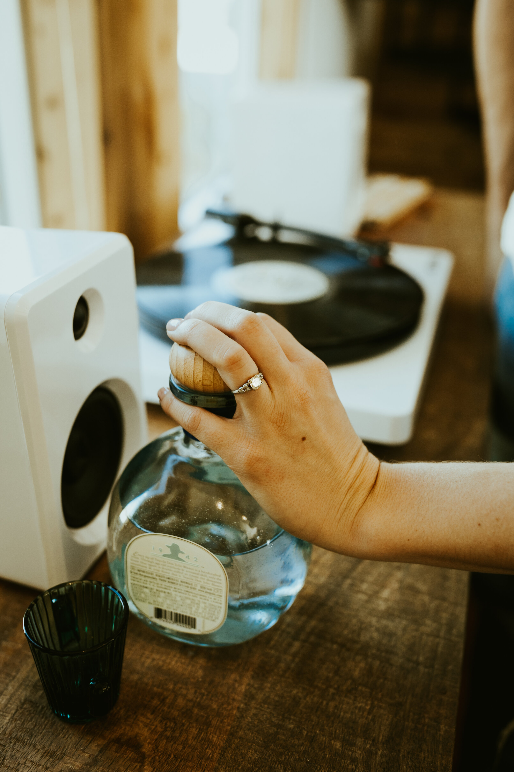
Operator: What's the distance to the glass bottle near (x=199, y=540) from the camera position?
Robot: About 561 mm.
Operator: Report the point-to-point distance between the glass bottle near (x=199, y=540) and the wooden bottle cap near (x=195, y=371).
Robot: About 112 mm, straight-line.
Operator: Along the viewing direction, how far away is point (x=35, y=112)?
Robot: Depth: 953 mm.
